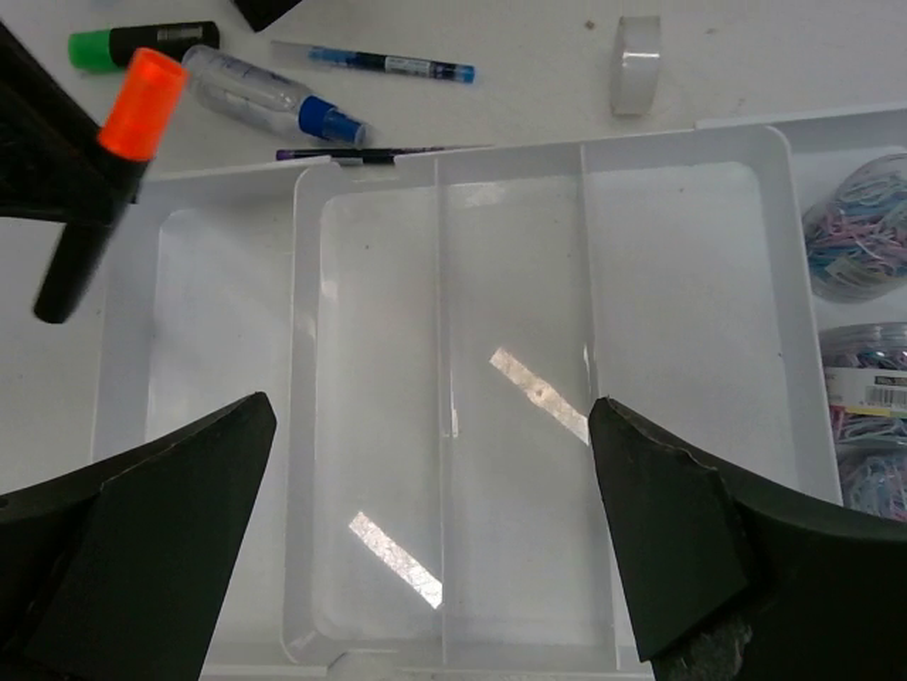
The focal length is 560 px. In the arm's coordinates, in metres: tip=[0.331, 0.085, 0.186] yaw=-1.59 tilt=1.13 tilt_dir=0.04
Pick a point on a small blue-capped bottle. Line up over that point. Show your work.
Small blue-capped bottle: at (234, 88)
Going straight down, the gripper lands at: (478, 448)
Gap right in the picture ≈ -0.152 m
Gap up in the picture ≈ 0.222 m
Picture right, in the arm's axes = (cos(yaw), sin(yaw)) = (cos(-1.59), sin(-1.59)) = (-0.019, -1.000)
Picture up, in the arm's axes = (-sin(yaw), cos(yaw)) = (1.000, -0.019)
Move = gap right × picture right + gap up × picture up = -0.152 × (-0.019, -1.000) + 0.222 × (1.000, -0.019) = (0.225, 0.148) m
New position = tip + move = (0.331, 0.085) + (0.225, 0.148) = (0.556, 0.233) m
Length of the move = √(0.225² + 0.148²) = 0.269 m
Lined up before moving (within 0.02 m)? 0.269 ≥ 0.02, so no
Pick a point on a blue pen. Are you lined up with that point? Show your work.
Blue pen: at (316, 53)
Going straight down, the gripper lands at: (478, 448)
Gap right in the picture ≈ -0.106 m
Gap up in the picture ≈ 0.257 m
Picture right, in the arm's axes = (cos(yaw), sin(yaw)) = (cos(-1.59), sin(-1.59)) = (-0.019, -1.000)
Picture up, in the arm's axes = (-sin(yaw), cos(yaw)) = (1.000, -0.019)
Move = gap right × picture right + gap up × picture up = -0.106 × (-0.019, -1.000) + 0.257 × (1.000, -0.019) = (0.259, 0.101) m
New position = tip + move = (0.331, 0.085) + (0.259, 0.101) = (0.590, 0.186) m
Length of the move = √(0.259² + 0.101²) = 0.278 m
Lined up (within 0.02 m)? 0.278 ≥ 0.02, so no
